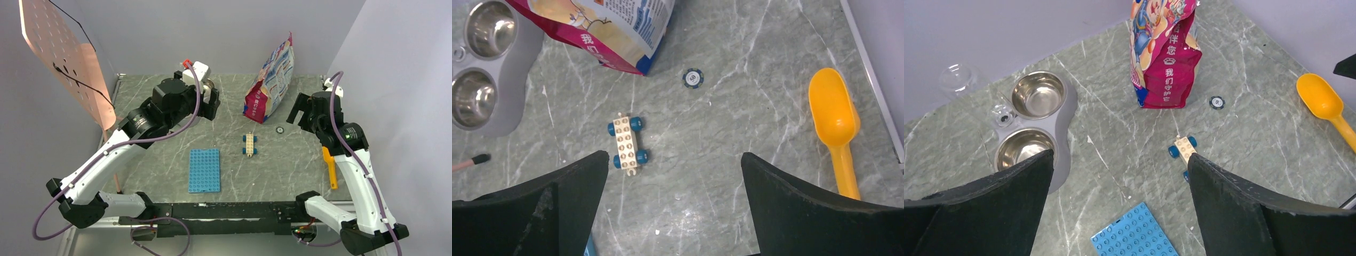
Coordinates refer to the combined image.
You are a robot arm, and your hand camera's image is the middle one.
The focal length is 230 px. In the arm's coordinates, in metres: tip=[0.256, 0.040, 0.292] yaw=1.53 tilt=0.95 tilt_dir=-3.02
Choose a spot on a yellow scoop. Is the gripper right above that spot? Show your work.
Yellow scoop: pixel (833, 114)
Where the gripper would land: (715, 146)
Offset right in the picture: about 0.189 m
Offset up in the picture: about 0.051 m
Picture right, in the arm's axes = (cos(yaw), sin(yaw)) = (cos(1.53), sin(1.53)) = (0.041, 0.999)
Picture up, in the arm's axes = (-sin(yaw), cos(yaw)) = (-0.999, 0.041)
Move = offset right * picture right + offset up * picture up = 0.189 * (0.041, 0.999) + 0.051 * (-0.999, 0.041) = (-0.043, 0.191) m
New position = tip + move = (0.256, 0.040) + (-0.043, 0.191) = (0.213, 0.231) m
Distance to move = sqrt((-0.043)^2 + 0.191^2) = 0.196 m
Lined up (within 0.02 m)? 0.196 >= 0.02, so no
